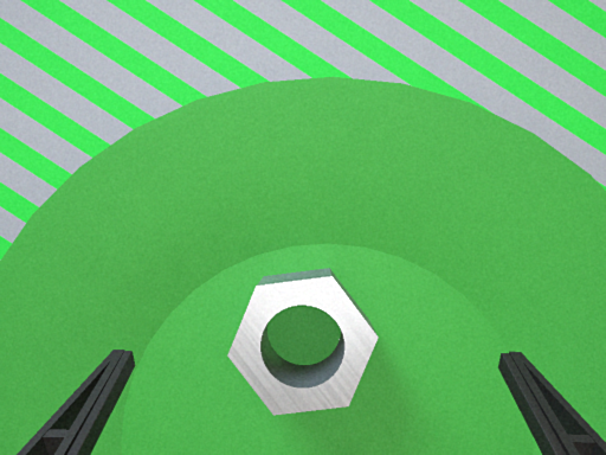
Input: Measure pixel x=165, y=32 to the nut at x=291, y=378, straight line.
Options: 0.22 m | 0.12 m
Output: 0.12 m
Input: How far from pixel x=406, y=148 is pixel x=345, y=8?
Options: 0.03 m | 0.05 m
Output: 0.05 m
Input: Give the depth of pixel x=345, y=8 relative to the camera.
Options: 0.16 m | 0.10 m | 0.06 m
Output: 0.16 m
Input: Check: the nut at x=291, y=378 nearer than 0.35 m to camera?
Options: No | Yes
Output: Yes
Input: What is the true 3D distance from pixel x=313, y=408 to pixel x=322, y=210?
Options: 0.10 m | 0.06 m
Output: 0.06 m
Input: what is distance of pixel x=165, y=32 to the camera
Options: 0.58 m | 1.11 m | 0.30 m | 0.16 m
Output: 0.16 m
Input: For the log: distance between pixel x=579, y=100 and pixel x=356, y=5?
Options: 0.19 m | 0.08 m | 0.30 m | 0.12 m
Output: 0.08 m
